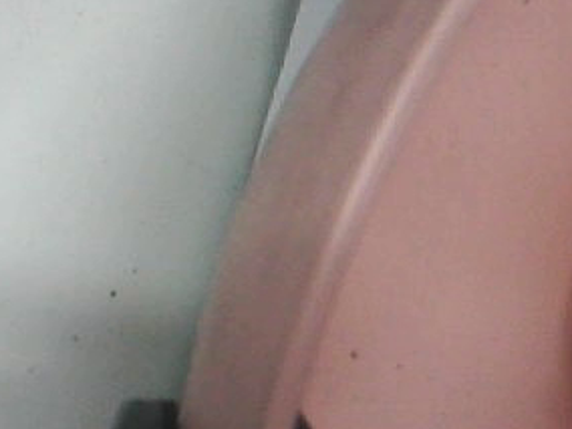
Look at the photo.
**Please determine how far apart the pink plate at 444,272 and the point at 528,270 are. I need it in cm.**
1.6 cm

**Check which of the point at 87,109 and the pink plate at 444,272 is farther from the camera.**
The point at 87,109

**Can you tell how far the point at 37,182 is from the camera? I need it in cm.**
18.3 cm

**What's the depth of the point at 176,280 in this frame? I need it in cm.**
20.4 cm

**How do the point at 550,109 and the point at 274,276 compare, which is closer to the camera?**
The point at 274,276

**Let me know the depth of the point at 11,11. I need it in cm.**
17.5 cm

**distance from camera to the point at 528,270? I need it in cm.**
14.7 cm

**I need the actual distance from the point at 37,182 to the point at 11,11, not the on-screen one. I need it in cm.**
3.1 cm

